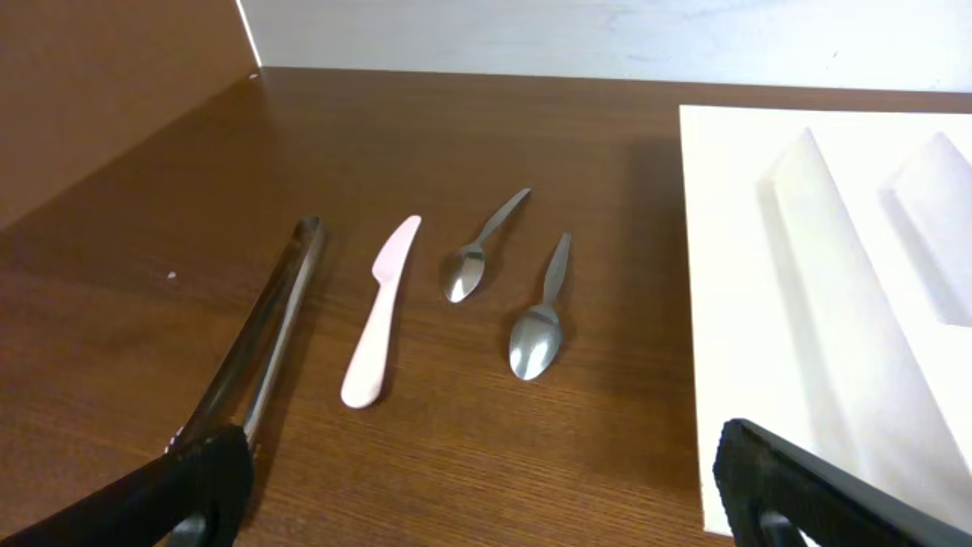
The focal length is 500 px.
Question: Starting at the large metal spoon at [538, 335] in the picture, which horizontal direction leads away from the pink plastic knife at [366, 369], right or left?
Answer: right

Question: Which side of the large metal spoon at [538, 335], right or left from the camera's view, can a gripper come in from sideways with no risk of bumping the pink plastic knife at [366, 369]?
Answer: right

